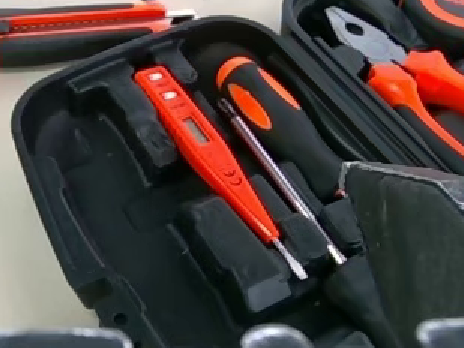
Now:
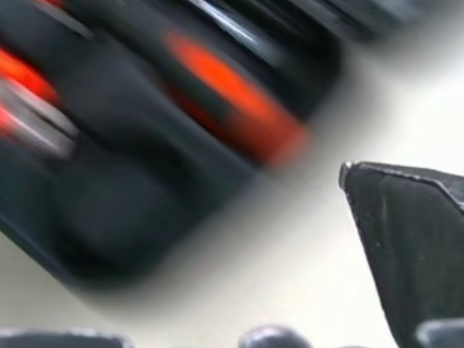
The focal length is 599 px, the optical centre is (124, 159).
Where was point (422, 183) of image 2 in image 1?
on the gripper
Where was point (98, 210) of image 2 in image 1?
out of view
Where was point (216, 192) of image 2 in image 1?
out of view
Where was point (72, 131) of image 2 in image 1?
out of view
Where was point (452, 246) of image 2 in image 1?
on the gripper
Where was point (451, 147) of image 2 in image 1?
out of view
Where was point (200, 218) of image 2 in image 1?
out of view
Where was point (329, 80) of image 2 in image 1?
out of view
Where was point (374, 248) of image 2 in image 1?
on the gripper
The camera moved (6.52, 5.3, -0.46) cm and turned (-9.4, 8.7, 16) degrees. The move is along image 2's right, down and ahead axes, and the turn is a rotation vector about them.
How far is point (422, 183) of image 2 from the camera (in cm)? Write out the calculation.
Same point in image 1: it moves with the camera, so can't triangulate
Depth by eye ≈ 8.0 cm
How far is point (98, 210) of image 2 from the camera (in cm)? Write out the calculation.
Same point in image 1: out of view, so can't triangulate
Depth by eye ≈ 20.2 cm
